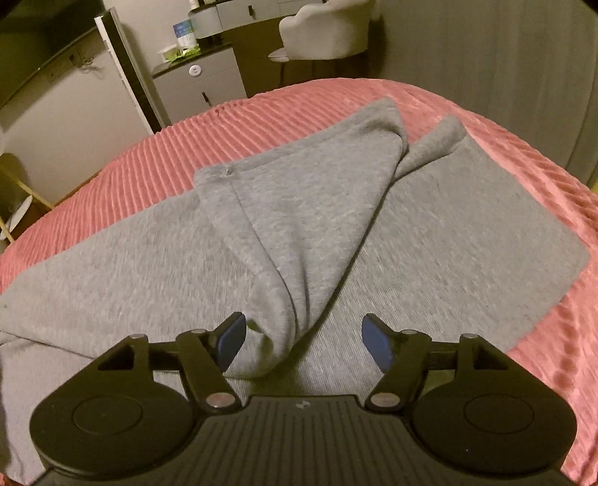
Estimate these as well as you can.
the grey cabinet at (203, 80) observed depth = 103 centimetres
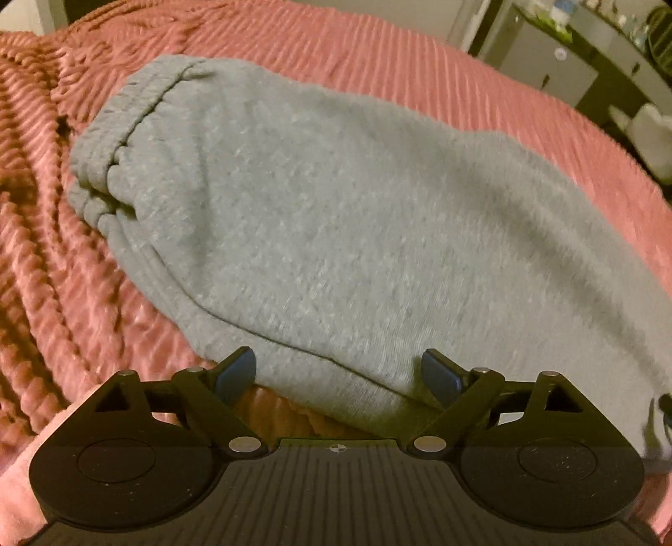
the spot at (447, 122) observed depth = 27 centimetres
